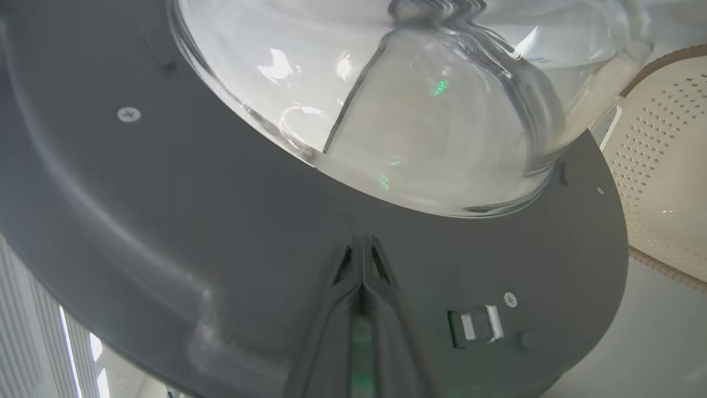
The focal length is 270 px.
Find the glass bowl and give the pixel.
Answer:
(414, 111)

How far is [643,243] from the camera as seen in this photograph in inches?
17.12

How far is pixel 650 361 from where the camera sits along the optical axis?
390mm

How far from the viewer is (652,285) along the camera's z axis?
409 mm
